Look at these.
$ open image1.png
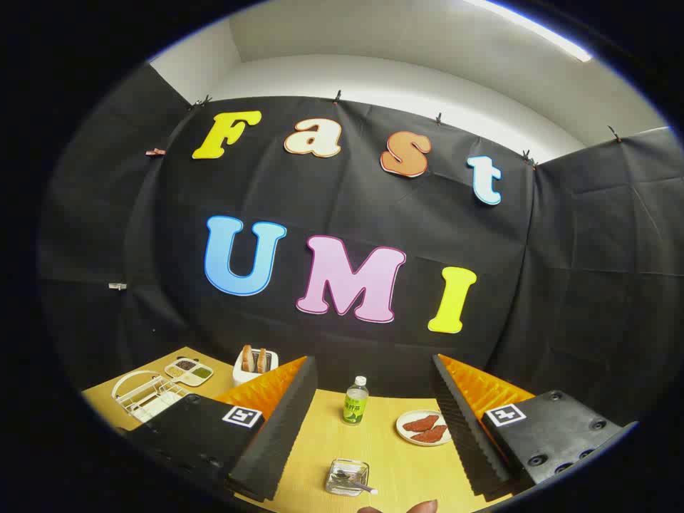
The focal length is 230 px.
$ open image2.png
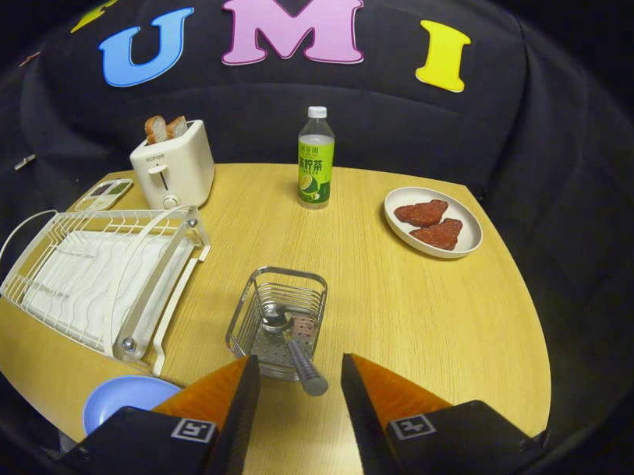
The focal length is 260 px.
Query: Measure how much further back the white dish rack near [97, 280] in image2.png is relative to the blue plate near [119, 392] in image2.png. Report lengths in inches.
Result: approx. 4.8 inches
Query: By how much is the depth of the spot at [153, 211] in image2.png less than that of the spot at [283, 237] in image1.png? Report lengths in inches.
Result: 18.5 inches
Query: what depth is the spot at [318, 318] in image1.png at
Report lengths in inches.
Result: approx. 31.0 inches
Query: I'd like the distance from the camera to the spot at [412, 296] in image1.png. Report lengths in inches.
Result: approx. 31.5 inches
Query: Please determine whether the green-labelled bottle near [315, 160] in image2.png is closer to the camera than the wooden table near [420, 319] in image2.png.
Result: no
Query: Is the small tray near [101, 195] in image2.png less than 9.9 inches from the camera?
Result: no
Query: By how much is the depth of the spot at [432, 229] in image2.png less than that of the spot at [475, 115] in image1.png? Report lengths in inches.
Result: 17.5 inches
